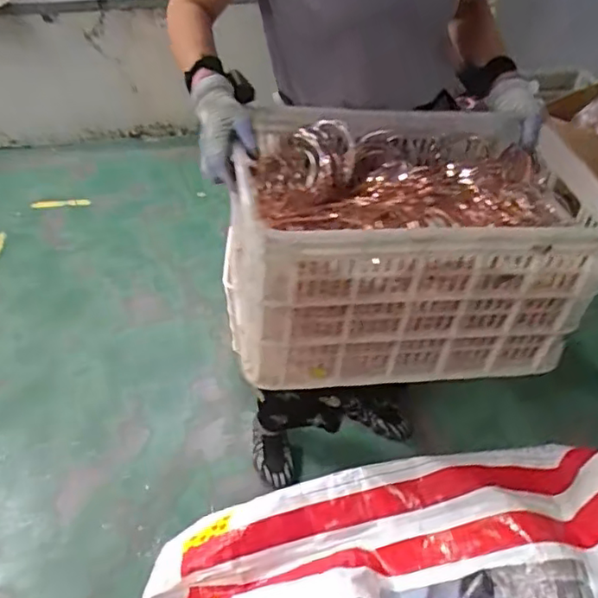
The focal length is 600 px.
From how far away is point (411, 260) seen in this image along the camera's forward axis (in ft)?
2.476

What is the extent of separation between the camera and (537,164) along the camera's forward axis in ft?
3.214

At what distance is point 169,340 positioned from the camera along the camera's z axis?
75.53 inches

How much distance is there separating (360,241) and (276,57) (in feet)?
1.242

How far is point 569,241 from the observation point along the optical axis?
0.764 metres

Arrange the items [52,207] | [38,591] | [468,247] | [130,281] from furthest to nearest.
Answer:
[52,207] → [130,281] → [38,591] → [468,247]

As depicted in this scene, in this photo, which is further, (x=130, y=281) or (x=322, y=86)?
(x=130, y=281)

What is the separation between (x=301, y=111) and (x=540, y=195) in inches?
15.44

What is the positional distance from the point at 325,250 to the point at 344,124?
0.958 feet

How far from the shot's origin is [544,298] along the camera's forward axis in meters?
0.837

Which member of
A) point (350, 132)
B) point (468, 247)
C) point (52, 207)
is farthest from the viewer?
point (52, 207)

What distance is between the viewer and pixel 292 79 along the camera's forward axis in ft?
3.217

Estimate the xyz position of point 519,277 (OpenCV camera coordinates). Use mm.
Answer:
(296, -28, 802)

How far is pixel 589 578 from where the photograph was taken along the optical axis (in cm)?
68.1

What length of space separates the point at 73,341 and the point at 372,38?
4.658 feet

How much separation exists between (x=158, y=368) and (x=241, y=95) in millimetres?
1117

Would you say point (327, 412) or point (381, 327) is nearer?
point (381, 327)

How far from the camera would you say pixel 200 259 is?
2.165m

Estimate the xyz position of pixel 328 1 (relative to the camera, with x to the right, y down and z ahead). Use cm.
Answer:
(4.2, -42.1, 86.0)

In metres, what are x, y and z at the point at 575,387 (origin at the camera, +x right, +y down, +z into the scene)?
(0.818, 0.262, 1.754)

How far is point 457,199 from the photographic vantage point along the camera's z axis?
876 mm

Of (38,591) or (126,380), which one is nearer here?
(38,591)

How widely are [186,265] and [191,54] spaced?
3.774ft
